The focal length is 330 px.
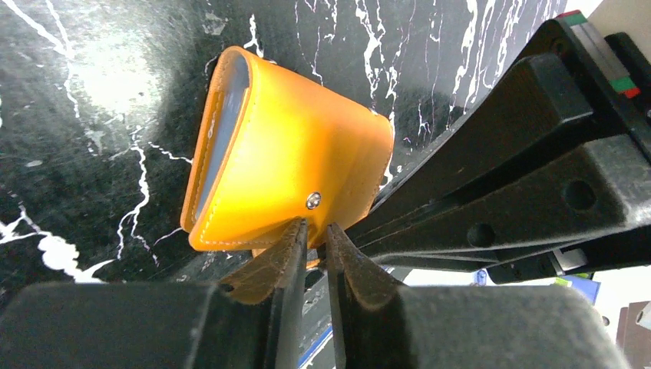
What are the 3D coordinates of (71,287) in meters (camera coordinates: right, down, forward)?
(-0.025, 0.010, 0.034)

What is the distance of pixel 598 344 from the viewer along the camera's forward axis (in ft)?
0.100

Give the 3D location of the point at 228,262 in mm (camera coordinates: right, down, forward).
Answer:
(-44, 36, 162)

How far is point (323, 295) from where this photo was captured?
254 millimetres

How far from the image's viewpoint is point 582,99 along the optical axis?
0.086m

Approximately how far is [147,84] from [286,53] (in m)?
0.061

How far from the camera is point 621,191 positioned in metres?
0.076

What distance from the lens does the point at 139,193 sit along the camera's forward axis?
117 millimetres

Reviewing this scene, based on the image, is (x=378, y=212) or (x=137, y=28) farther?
(x=378, y=212)

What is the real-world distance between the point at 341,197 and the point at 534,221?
3.34 inches

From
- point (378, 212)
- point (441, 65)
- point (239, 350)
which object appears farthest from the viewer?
point (441, 65)

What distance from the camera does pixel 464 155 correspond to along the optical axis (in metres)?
0.113

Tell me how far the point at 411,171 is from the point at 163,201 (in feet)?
0.704

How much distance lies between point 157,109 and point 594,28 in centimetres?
13.5

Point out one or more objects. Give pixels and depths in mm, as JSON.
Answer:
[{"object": "orange wallet", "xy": [285, 154], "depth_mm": 124}]

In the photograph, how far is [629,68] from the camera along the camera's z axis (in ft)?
0.287

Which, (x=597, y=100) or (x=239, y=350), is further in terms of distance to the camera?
(x=597, y=100)

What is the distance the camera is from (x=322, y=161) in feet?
0.465
